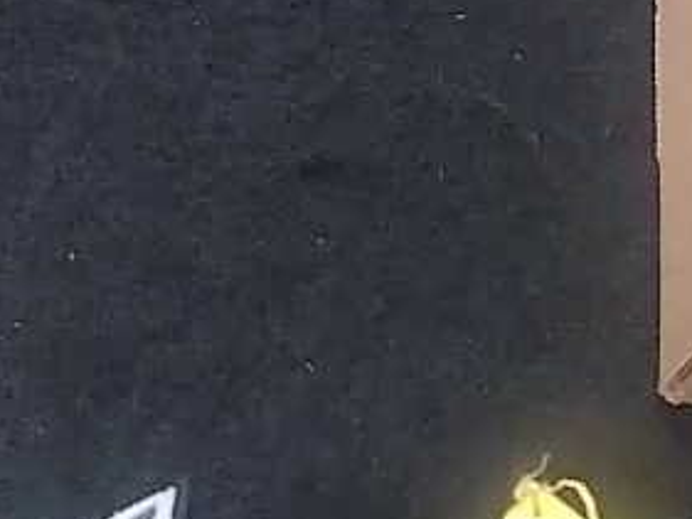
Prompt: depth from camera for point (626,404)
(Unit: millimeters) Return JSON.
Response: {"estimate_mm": 199}

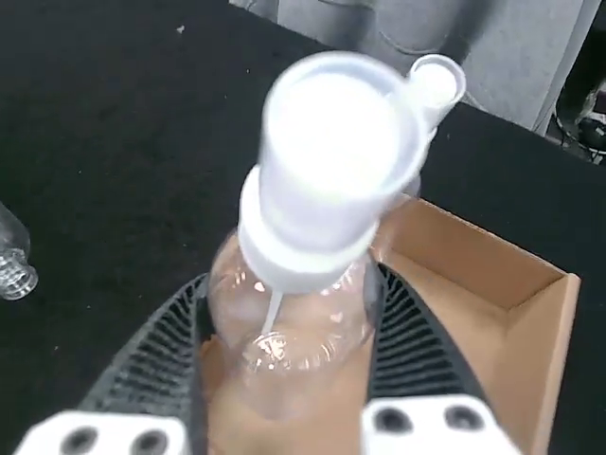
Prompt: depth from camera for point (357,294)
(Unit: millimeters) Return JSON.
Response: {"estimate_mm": 107}

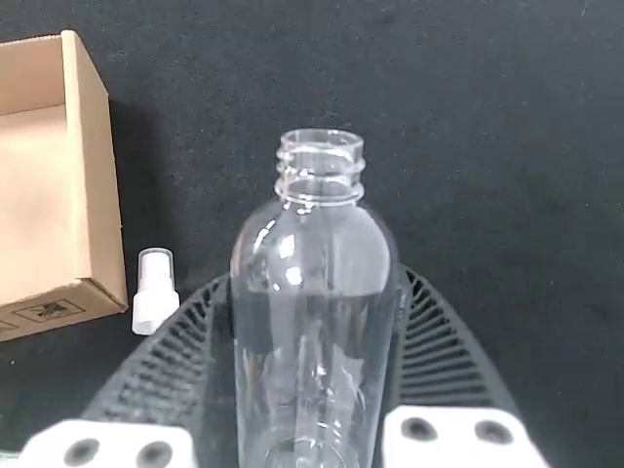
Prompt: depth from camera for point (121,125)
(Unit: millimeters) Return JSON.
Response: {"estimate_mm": 288}

